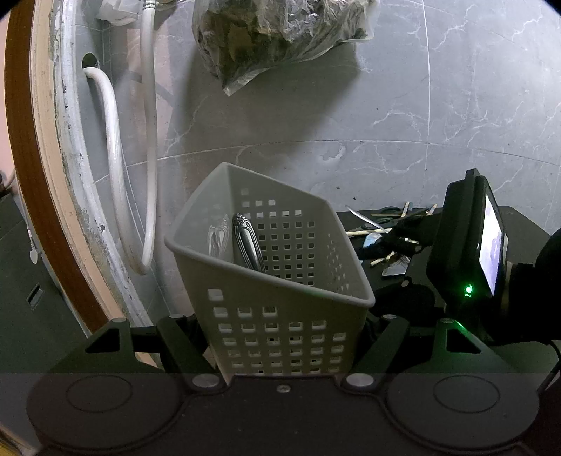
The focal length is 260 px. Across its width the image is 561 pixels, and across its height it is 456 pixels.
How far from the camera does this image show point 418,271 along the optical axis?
0.674 feet

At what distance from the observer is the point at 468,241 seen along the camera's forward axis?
0.398 feet

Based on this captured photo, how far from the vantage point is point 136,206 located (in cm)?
47.9

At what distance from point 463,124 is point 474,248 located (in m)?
0.466

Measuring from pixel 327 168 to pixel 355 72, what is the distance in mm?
185

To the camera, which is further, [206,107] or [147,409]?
[206,107]

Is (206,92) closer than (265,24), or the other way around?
(265,24)

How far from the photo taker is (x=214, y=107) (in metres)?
0.396

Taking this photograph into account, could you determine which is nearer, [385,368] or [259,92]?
[385,368]

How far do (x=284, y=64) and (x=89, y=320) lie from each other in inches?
24.16

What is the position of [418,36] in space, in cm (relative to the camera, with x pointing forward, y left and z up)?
(32.6, -25.1, 37.5)

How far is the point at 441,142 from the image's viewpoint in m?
0.433

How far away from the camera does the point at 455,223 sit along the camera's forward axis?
0.135 metres

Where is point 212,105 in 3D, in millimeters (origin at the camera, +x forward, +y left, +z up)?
(395, 120, 228)

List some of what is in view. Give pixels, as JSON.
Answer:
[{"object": "black desk", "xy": [526, 231]}, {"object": "grey perforated basket", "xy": [281, 281]}]

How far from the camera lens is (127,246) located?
29.2cm

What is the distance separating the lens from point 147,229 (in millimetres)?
429

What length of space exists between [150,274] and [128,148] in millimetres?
287
